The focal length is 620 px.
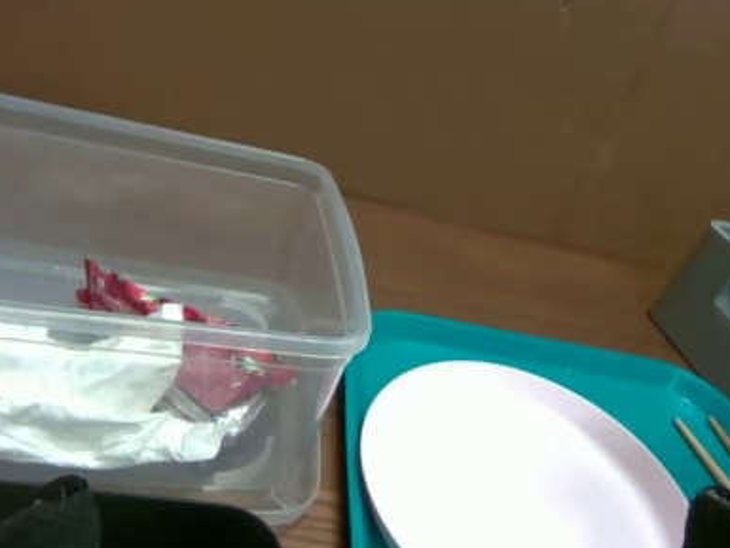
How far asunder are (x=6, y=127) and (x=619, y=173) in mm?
537

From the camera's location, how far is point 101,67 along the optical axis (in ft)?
1.803

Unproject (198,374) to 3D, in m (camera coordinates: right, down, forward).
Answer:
(-0.069, 0.042, 0.258)

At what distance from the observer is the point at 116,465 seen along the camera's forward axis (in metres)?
0.258

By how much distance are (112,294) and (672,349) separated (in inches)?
18.11

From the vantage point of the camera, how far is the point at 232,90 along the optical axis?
22.21 inches

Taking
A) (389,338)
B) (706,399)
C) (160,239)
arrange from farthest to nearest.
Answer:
(706,399) > (389,338) > (160,239)

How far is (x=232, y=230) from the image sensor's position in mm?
390

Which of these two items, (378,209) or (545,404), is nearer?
(545,404)

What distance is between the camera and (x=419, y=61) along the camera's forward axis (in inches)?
21.99

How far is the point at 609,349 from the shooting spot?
0.505 m

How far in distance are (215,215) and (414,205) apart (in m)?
0.288

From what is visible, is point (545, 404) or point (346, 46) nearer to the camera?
point (545, 404)

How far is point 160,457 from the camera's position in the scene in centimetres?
26.1

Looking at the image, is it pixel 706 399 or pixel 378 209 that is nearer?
pixel 706 399

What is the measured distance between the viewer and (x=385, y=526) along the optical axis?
27.2 cm

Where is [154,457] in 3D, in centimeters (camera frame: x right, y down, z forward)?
(-8.8, 7.8, 26.1)

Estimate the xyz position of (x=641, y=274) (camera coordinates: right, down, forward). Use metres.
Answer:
(0.306, 0.000, 0.666)

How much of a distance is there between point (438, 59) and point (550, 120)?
126mm

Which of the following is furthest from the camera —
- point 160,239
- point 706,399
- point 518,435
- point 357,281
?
point 706,399

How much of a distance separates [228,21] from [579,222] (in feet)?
1.305

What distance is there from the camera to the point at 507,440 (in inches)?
14.04
